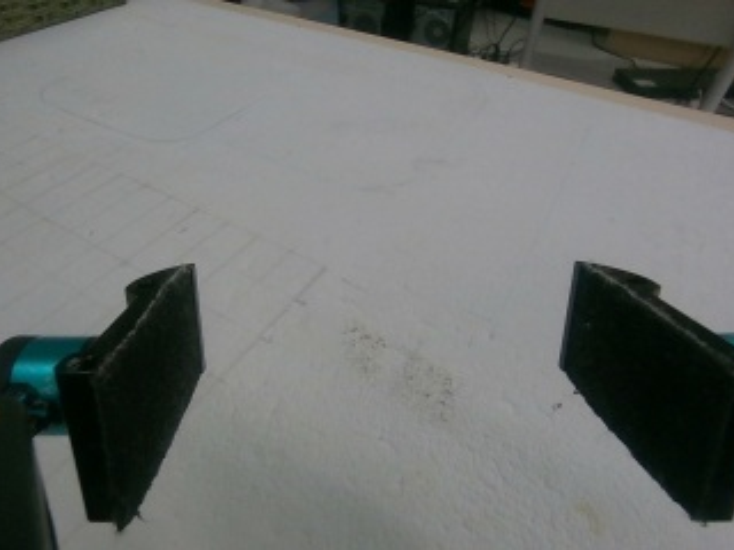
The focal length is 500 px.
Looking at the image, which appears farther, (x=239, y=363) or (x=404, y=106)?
(x=404, y=106)

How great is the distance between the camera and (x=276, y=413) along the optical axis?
17.1 centimetres

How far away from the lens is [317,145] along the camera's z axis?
30.3cm

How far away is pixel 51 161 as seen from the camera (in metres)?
0.28

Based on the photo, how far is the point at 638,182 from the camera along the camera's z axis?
29.4 cm

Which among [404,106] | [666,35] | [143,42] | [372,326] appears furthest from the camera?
[666,35]

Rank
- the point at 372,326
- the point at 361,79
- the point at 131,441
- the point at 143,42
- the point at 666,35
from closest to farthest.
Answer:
the point at 131,441 → the point at 372,326 → the point at 361,79 → the point at 143,42 → the point at 666,35

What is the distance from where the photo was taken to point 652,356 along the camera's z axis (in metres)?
0.08

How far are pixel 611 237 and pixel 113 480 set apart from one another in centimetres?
25.0

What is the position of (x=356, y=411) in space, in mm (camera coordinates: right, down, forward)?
(-4, 48, 174)

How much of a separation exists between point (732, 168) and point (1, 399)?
372 millimetres

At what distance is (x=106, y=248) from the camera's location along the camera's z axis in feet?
0.74

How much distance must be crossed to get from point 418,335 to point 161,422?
132mm

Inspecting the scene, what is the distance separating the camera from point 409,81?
0.38 m

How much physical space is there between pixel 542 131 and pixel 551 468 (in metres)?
0.23

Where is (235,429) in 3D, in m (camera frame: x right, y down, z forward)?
(-0.045, 0.052, 0.165)

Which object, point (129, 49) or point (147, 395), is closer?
point (147, 395)

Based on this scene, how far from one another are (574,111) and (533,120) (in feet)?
0.12

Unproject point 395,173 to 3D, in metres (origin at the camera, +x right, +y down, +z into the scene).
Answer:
(0.016, -0.058, 0.285)

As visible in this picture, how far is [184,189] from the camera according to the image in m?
0.26

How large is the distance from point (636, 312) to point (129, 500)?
0.09 m

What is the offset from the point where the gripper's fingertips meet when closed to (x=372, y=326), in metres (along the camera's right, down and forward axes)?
(0.002, 0.014, 0.090)

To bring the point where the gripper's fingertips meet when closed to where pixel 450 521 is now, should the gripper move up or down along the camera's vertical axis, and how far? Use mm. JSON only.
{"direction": "down", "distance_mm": 67}

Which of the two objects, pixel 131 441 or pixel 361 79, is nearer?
pixel 131 441

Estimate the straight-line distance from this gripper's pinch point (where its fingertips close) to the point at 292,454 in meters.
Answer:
0.07

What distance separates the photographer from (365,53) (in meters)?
0.41

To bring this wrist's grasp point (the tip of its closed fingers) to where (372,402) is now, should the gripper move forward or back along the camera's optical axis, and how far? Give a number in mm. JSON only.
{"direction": "forward", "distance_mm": 64}
